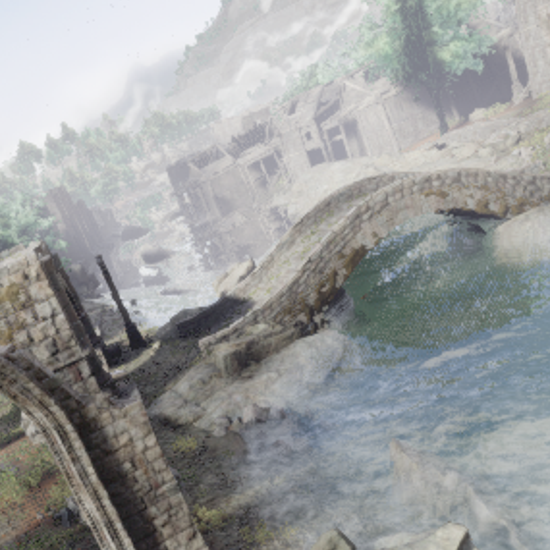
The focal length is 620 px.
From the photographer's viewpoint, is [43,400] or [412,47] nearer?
[43,400]

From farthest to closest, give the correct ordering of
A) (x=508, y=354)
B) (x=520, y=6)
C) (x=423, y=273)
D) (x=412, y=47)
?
(x=412, y=47) > (x=520, y=6) > (x=423, y=273) > (x=508, y=354)

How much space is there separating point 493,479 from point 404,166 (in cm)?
3595

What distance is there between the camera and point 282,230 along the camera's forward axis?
58835 millimetres

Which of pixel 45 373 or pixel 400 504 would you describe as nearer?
pixel 45 373

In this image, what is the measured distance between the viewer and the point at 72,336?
66.0 feet

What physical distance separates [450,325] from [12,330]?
621 inches

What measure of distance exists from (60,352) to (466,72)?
162 feet

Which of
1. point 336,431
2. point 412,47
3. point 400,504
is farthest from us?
point 412,47

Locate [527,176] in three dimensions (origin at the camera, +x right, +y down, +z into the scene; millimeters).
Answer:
(10578, -4162, 28704)

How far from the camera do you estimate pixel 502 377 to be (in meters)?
19.5

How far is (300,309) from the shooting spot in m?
25.3

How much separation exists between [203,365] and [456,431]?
31.7 feet

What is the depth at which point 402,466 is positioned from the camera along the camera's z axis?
14.4 meters

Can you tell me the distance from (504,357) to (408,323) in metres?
5.40

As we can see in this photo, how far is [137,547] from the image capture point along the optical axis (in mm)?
11033

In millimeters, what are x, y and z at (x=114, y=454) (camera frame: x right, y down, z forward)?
(-2906, 3233, 10664)

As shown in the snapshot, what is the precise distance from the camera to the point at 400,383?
68.5 feet

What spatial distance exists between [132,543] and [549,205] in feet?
78.5

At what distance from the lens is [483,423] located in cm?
1749

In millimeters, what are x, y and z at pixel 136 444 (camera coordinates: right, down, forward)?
(-2550, 3084, 10810)

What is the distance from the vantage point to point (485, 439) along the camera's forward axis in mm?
15942

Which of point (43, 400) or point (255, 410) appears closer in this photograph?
point (43, 400)
